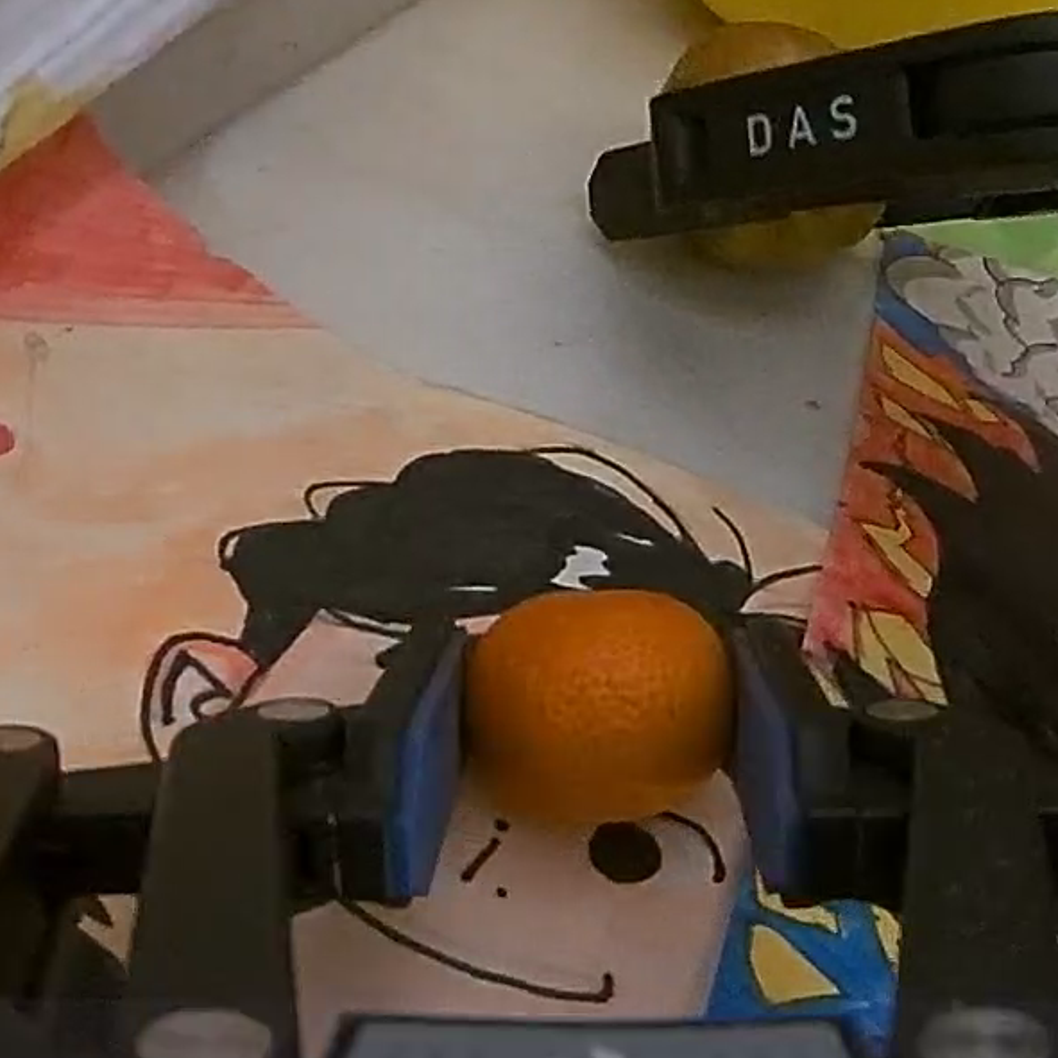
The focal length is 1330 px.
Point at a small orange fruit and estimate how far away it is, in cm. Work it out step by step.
Pixel: (598, 699)
Opposite edges: (594, 592), (601, 823)
Apparent size = √((601 − 594)² + (823 − 592)²) = 231 px
Actual size ≈ 2.5 cm
Distance = focal length × actual size / apparent size = 1330 × 2.5 / 231 = 14.4 cm
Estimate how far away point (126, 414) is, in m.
0.19
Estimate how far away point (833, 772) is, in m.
0.10
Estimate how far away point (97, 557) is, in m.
0.17
